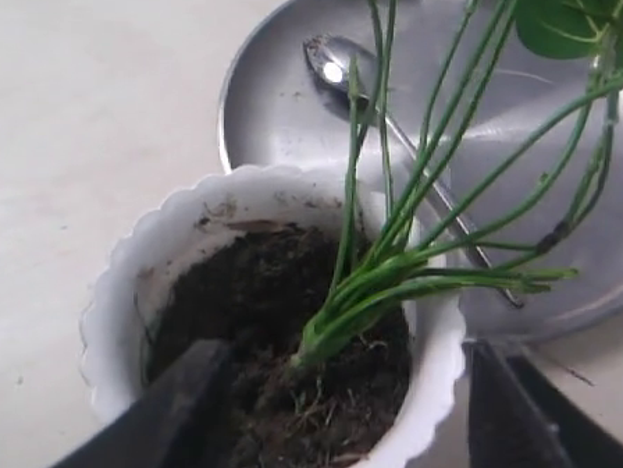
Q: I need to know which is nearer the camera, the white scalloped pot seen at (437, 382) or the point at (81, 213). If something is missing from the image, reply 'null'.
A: the white scalloped pot seen at (437, 382)
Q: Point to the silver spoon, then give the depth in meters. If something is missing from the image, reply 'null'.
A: (334, 57), 0.396 m
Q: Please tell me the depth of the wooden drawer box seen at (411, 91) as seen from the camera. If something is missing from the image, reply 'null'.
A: null
